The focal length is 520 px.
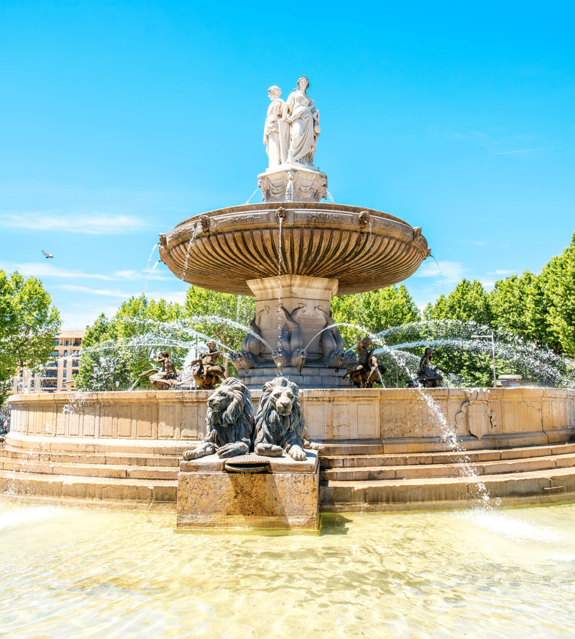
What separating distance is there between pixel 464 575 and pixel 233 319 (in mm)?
28498

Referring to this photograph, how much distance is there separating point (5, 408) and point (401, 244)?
2675 cm

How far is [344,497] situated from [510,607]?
2659 mm

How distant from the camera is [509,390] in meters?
7.56

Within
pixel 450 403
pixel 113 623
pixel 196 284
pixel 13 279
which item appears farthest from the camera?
pixel 13 279

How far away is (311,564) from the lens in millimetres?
4094

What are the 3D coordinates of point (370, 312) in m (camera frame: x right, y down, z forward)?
(5.24, -0.45, 32.66)

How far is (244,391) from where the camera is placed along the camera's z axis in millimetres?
5797

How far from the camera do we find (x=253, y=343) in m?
10.1

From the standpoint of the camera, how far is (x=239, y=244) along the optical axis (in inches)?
344

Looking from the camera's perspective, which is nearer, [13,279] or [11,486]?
[11,486]

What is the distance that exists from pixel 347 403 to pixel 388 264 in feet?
13.0

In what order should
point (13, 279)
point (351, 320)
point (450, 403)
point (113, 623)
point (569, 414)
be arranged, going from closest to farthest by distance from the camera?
1. point (113, 623)
2. point (450, 403)
3. point (569, 414)
4. point (13, 279)
5. point (351, 320)

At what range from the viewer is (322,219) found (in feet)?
27.7

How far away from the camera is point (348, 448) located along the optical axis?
6.69 m

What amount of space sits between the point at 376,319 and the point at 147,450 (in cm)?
2675

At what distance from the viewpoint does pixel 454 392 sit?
7.17 metres

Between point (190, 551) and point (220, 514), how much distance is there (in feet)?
2.18

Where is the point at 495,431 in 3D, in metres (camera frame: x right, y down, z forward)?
(2.98, 1.60, 7.40)

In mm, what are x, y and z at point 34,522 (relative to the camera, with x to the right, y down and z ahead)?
(-2765, 2223, 5648)

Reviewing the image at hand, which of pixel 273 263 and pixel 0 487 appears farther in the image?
pixel 273 263

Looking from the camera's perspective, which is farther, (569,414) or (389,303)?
(389,303)

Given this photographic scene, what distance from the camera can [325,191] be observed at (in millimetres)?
11234
